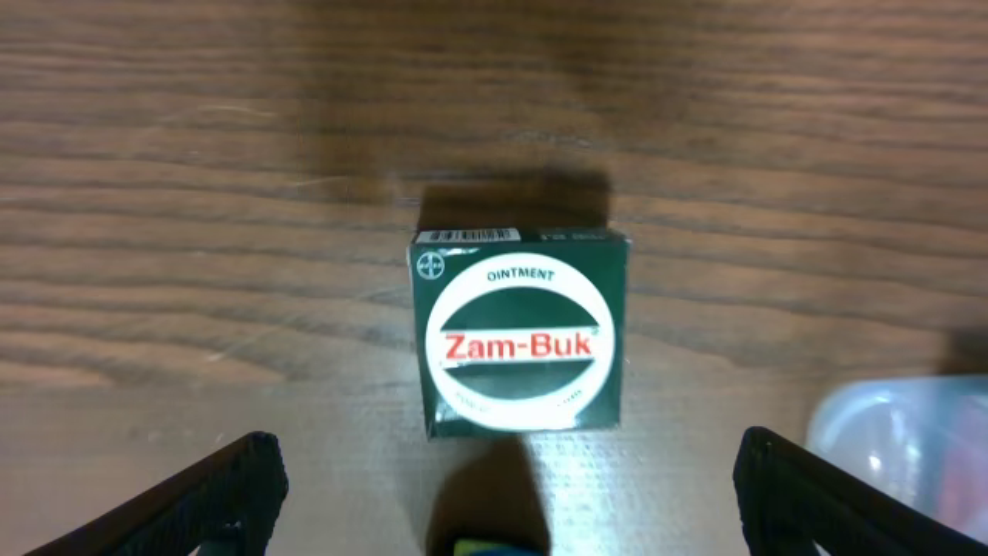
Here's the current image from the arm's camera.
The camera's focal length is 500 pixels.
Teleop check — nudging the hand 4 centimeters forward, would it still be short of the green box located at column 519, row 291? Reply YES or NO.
YES.
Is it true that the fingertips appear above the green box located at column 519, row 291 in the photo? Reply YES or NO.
NO.
